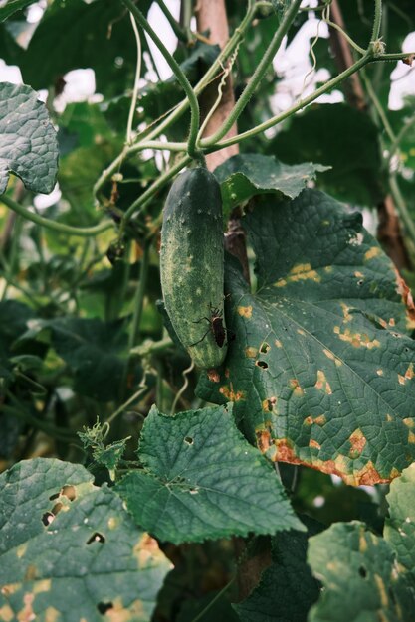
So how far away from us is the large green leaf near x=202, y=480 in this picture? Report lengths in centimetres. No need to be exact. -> 64 centimetres
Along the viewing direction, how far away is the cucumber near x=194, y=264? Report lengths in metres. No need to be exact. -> 0.72 metres
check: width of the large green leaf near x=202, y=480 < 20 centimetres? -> yes
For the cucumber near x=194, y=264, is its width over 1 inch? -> yes
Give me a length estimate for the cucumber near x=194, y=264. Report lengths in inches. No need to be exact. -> 6 inches
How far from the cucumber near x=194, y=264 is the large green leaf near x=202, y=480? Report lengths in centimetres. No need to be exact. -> 17 centimetres
